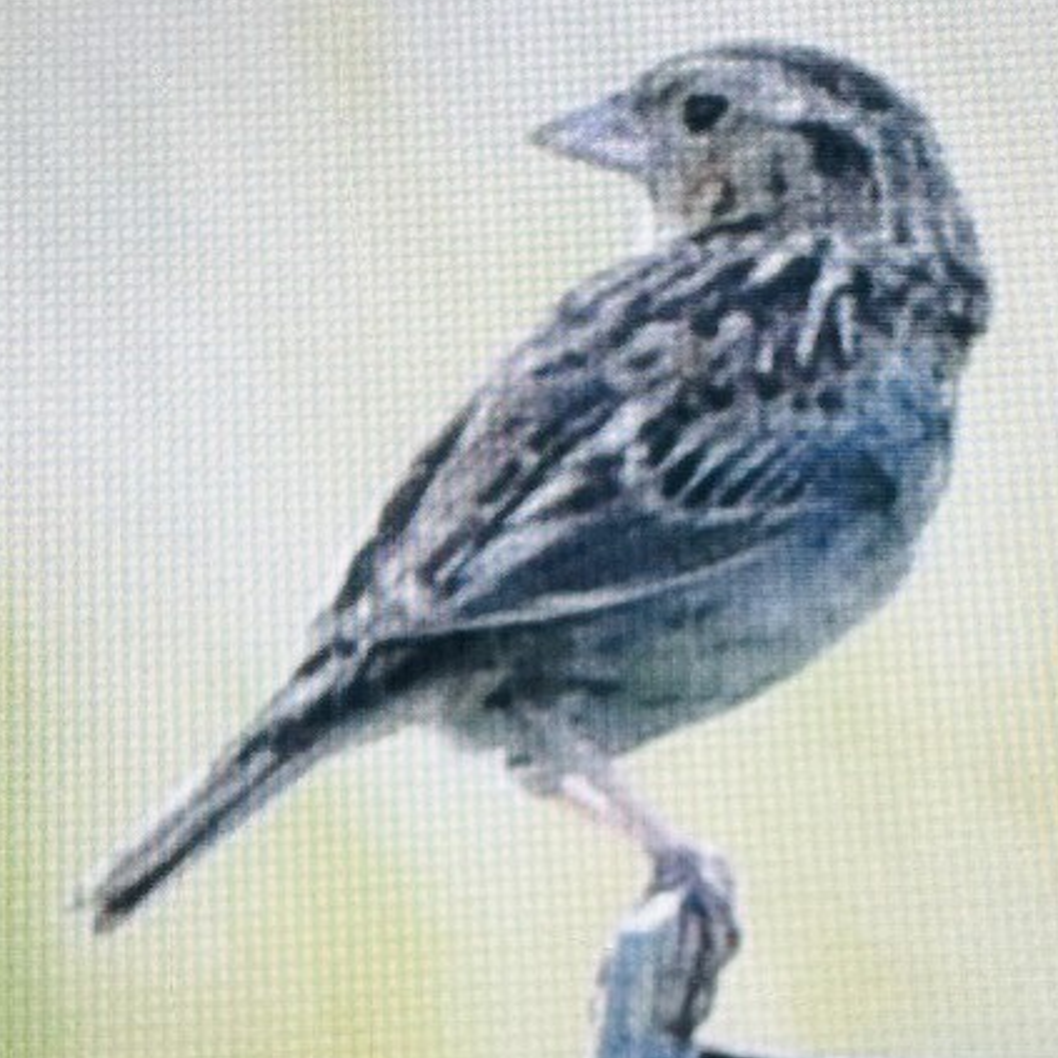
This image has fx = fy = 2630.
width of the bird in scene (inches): 1.6
